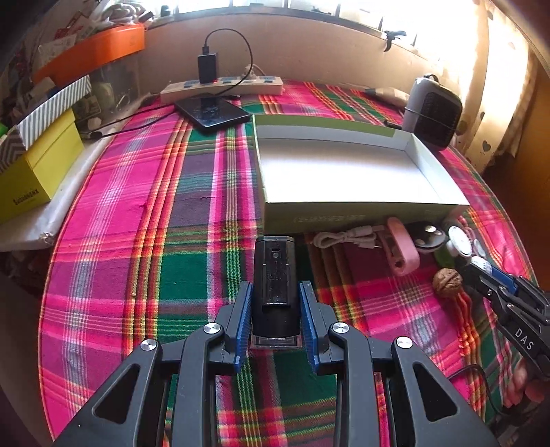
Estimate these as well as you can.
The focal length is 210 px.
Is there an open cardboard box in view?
yes
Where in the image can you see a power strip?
(x=223, y=86)
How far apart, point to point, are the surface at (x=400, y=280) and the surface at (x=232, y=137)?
24.4 cm
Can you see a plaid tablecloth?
yes
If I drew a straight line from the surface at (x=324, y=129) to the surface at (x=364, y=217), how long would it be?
14.3 cm
